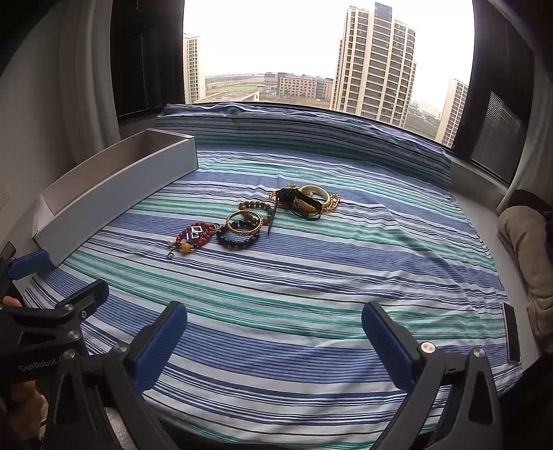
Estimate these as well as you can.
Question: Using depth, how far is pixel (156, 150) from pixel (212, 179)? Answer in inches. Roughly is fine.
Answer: 10 inches

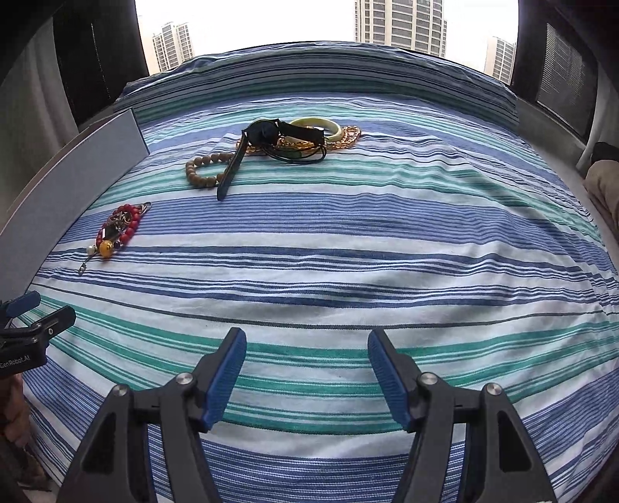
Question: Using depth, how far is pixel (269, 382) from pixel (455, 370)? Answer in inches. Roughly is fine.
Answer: 4 inches

